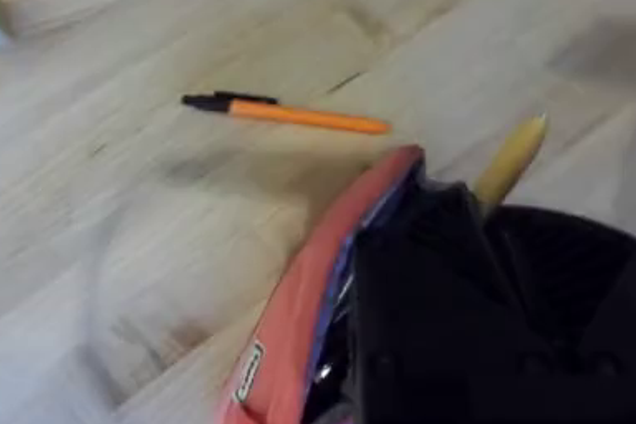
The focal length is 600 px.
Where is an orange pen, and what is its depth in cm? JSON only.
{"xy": [249, 106], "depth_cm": 41.5}
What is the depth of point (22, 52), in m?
0.409
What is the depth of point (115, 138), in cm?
40.9
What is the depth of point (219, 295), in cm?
40.5
